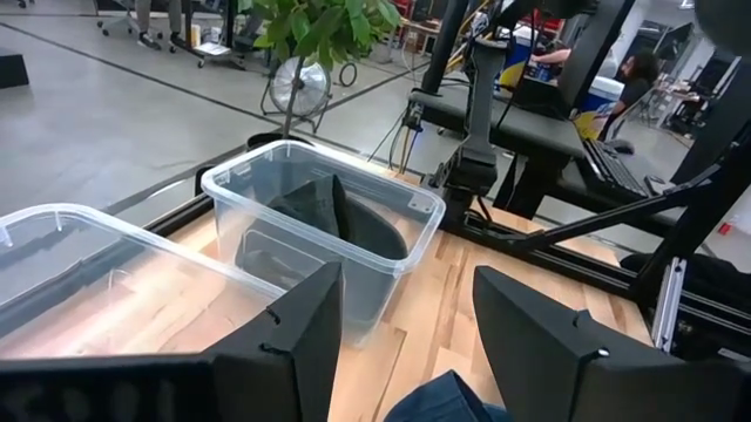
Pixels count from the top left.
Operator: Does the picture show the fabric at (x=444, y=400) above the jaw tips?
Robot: no
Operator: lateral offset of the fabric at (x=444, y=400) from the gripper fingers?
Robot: right by 57 millimeters
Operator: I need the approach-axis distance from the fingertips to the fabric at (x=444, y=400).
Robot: about 207 millimeters
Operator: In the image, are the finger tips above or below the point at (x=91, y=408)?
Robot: above
